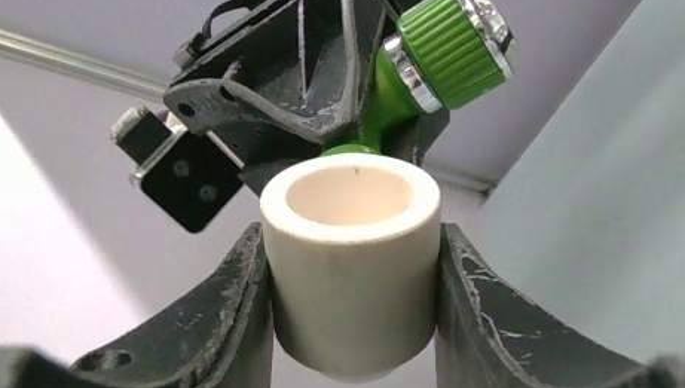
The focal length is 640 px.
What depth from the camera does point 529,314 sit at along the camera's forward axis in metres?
0.092

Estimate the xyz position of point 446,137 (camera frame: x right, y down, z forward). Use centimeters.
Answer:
(17.6, -9.6, 106.7)

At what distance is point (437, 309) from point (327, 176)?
34 millimetres

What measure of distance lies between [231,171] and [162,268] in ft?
1.914

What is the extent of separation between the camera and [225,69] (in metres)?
0.252

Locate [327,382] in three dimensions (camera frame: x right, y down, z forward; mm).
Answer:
(-18, 246, 851)

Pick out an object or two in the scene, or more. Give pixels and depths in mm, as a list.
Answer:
- white elbow fitting (351, 263): 107 mm

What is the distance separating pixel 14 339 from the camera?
2.461 ft

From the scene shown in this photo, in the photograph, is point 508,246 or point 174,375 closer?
point 174,375

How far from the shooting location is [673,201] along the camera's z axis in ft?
1.930

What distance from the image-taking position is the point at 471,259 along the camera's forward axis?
0.120 metres

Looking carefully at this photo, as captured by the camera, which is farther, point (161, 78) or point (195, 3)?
point (161, 78)

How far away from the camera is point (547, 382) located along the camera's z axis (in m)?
0.064

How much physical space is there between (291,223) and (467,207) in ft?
3.371

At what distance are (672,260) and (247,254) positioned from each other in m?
0.549

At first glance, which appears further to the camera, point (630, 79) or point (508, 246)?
point (508, 246)

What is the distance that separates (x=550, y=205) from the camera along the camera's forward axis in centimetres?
82.3

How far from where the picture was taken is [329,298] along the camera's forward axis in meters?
0.112
